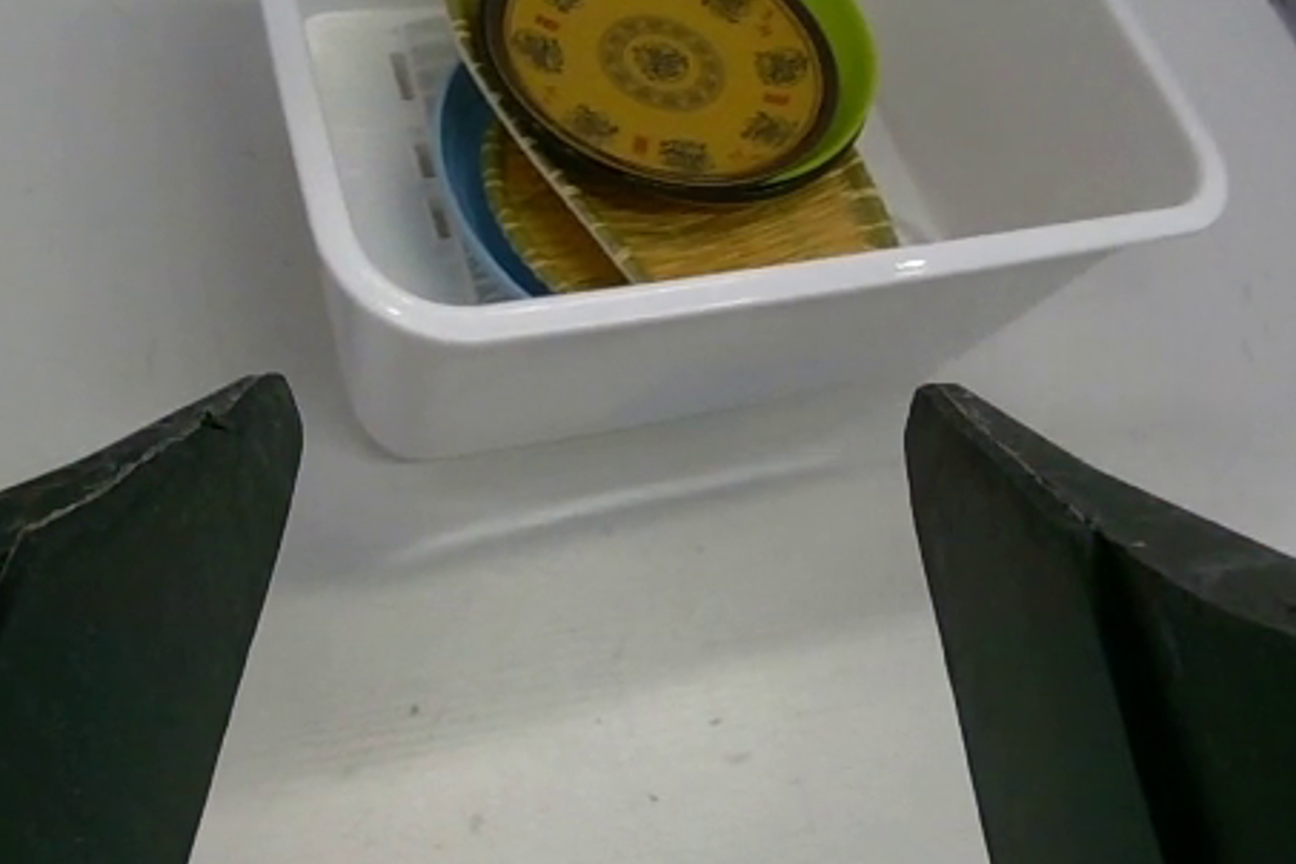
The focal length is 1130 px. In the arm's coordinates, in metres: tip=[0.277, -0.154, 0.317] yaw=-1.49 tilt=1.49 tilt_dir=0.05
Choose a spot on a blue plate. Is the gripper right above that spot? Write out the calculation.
Blue plate: at (464, 118)
Where the gripper would land: (365, 800)
Error right in the picture ≈ 0.000 m
Error up in the picture ≈ 0.260 m
Picture right, in the arm's axes = (cos(yaw), sin(yaw)) = (cos(-1.49), sin(-1.49)) = (0.081, -0.997)
Picture up, in the arm's axes = (-sin(yaw), cos(yaw)) = (0.997, 0.081)
Move = error right × picture right + error up × picture up = 0.000 × (0.081, -0.997) + 0.260 × (0.997, 0.081) = (0.259, 0.021) m
Target = tip + move = (0.277, -0.154) + (0.259, 0.021) = (0.536, -0.133) m
Distance to move = √(0.259² + 0.021²) = 0.260 m
Lined up (within 0.02 m)? 0.260 ≥ 0.02, so no
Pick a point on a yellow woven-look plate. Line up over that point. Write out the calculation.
Yellow woven-look plate: at (662, 238)
Where the gripper would land: (365, 800)
Error right in the picture ≈ 0.081 m
Error up in the picture ≈ 0.196 m
Picture right, in the arm's axes = (cos(yaw), sin(yaw)) = (cos(-1.49), sin(-1.49)) = (0.081, -0.997)
Picture up, in the arm's axes = (-sin(yaw), cos(yaw)) = (0.997, 0.081)
Move = error right × picture right + error up × picture up = 0.081 × (0.081, -0.997) + 0.196 × (0.997, 0.081) = (0.202, -0.065) m
Target = tip + move = (0.277, -0.154) + (0.202, -0.065) = (0.479, -0.219) m
Distance to move = √(0.202² + (-0.065)²) = 0.212 m
Lined up already (within 0.02 m)? 0.212 ≥ 0.02, so no
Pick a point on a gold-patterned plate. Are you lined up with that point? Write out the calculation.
Gold-patterned plate: at (662, 55)
Where the gripper would land: (365, 800)
Error right in the picture ≈ 0.075 m
Error up in the picture ≈ 0.277 m
Picture right, in the arm's axes = (cos(yaw), sin(yaw)) = (cos(-1.49), sin(-1.49)) = (0.081, -0.997)
Picture up, in the arm's axes = (-sin(yaw), cos(yaw)) = (0.997, 0.081)
Move = error right × picture right + error up × picture up = 0.075 × (0.081, -0.997) + 0.277 × (0.997, 0.081) = (0.282, -0.052) m
Target = tip + move = (0.277, -0.154) + (0.282, -0.052) = (0.559, -0.206) m
Distance to move = √(0.282² + (-0.052)²) = 0.287 m
Lined up (within 0.02 m)? 0.287 ≥ 0.02, so no
